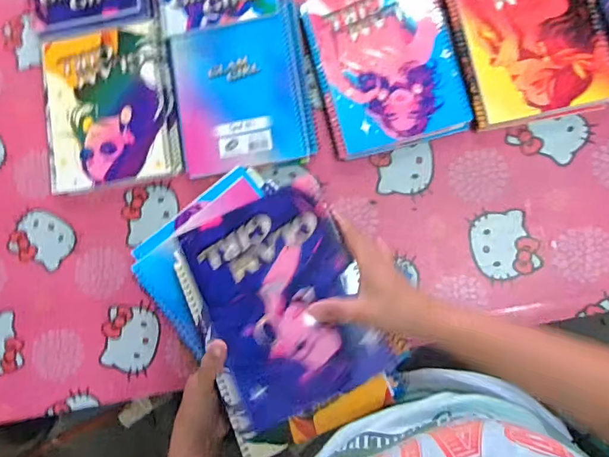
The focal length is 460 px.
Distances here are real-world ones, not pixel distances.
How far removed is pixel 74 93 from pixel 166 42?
0.441 feet

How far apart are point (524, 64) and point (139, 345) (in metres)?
0.564

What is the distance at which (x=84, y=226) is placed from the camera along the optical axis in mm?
591

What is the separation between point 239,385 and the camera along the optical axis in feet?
1.392

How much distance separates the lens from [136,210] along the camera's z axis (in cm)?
58.4

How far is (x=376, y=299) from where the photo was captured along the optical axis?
0.405 m

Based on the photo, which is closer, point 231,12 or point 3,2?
point 231,12

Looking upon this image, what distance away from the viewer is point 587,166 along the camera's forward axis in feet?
1.731

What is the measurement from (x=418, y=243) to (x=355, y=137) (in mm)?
145

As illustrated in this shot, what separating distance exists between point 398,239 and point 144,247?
287 mm

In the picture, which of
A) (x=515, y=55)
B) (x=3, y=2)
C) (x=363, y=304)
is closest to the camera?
(x=363, y=304)

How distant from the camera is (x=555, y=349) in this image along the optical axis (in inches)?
14.99

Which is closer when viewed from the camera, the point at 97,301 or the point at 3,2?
the point at 97,301

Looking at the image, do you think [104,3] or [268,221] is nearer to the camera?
[268,221]

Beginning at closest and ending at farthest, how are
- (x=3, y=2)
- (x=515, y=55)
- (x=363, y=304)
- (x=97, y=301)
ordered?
(x=363, y=304) < (x=515, y=55) < (x=97, y=301) < (x=3, y=2)

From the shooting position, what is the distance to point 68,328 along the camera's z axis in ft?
1.903

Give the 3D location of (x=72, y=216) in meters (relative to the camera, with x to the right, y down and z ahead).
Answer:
(-0.301, -0.015, 0.594)

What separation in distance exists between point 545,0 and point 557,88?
107mm

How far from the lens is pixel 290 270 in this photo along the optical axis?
433 millimetres

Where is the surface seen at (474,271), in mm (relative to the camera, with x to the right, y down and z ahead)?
(198, 50, 533)

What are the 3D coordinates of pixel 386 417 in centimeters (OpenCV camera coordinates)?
(6.8, 15.7, 38.0)

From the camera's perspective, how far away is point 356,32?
550 millimetres

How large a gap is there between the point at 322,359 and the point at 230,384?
3.52 inches
